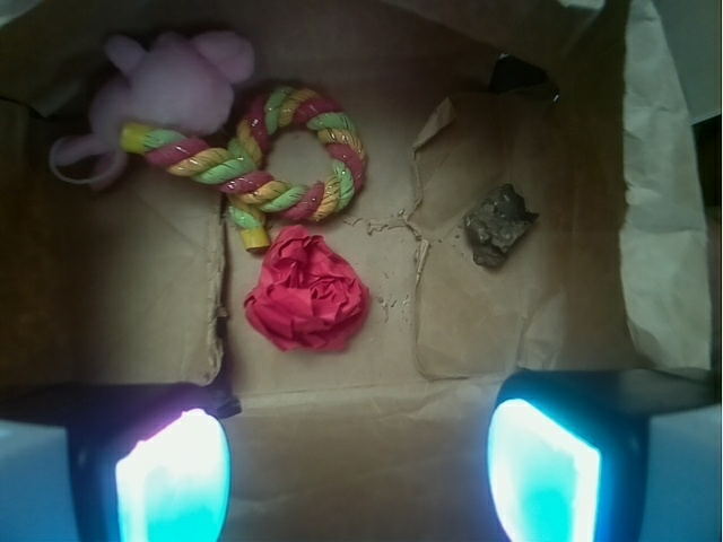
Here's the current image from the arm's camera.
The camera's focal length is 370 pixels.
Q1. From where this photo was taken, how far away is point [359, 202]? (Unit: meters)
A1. The camera is 0.202m from point [359, 202].

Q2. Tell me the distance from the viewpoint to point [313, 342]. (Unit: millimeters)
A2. 184mm from the camera.

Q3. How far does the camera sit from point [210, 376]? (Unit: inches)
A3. It's about 6.8in away.

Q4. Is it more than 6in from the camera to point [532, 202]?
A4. Yes

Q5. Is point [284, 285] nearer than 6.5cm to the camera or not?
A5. No

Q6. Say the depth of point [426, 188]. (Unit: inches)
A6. Maybe 7.6in.

